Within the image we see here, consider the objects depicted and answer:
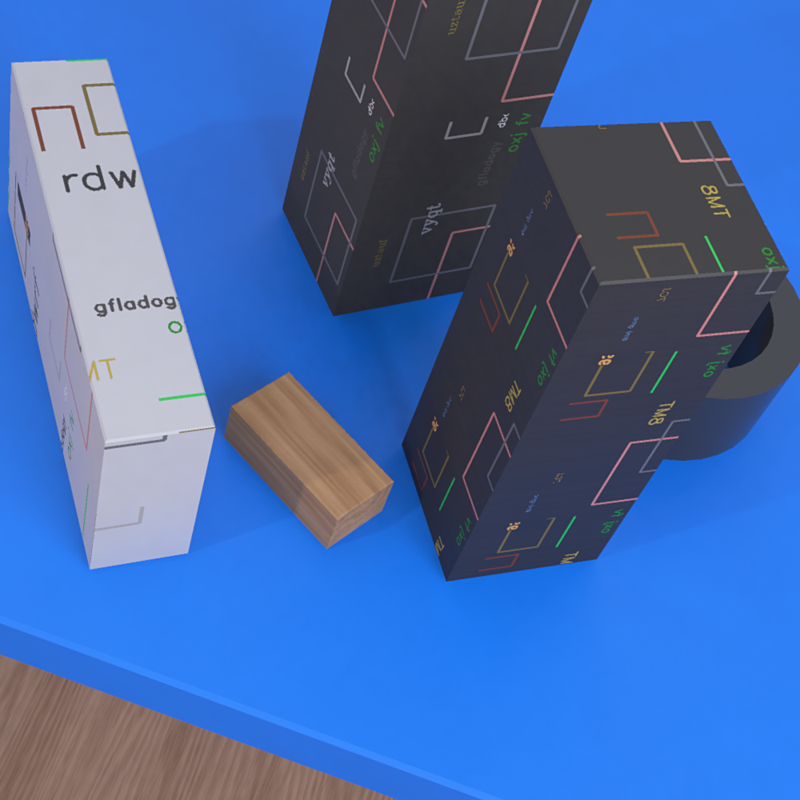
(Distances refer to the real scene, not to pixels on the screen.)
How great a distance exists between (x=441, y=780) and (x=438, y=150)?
9.69 inches

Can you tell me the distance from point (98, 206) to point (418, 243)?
15.0 centimetres

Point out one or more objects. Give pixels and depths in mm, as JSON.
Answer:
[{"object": "block", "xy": [307, 459], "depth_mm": 590}]

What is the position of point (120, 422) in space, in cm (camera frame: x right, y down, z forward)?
(-9.5, 0.8, 50.3)

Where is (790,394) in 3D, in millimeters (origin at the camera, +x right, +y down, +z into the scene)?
(185, -2, 703)

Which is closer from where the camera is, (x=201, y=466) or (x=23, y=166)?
(x=201, y=466)

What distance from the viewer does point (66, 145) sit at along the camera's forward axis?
571 millimetres

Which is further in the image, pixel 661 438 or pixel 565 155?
pixel 661 438

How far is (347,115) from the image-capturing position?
1.994 ft

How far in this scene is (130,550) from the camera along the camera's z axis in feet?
1.85

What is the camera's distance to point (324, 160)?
25.17 inches

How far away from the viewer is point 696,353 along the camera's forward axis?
0.50 metres

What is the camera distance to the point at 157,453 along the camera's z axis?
1.683 ft

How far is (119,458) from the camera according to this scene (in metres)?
0.51

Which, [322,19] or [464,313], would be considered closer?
[464,313]

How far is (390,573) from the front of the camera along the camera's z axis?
1.957 ft

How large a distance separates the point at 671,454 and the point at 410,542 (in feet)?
0.43

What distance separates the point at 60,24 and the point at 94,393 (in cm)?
30.1
